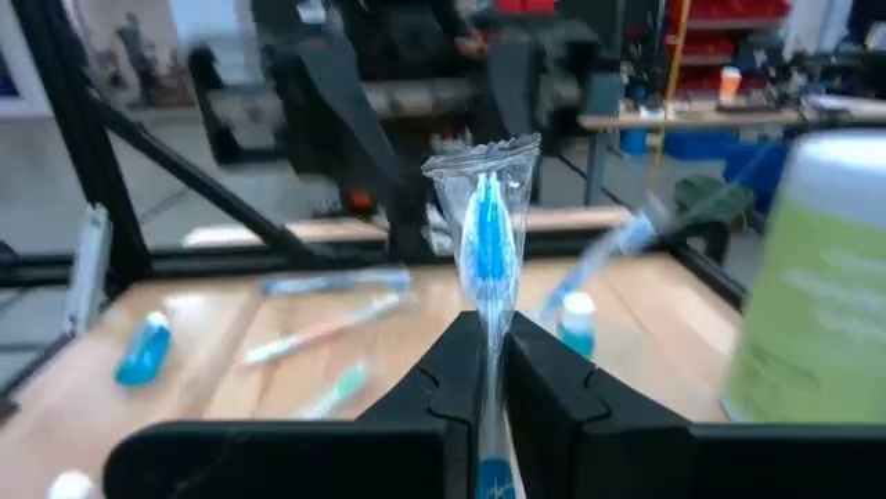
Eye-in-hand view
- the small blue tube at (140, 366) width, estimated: 0.03m
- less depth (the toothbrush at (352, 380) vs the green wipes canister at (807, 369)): the green wipes canister
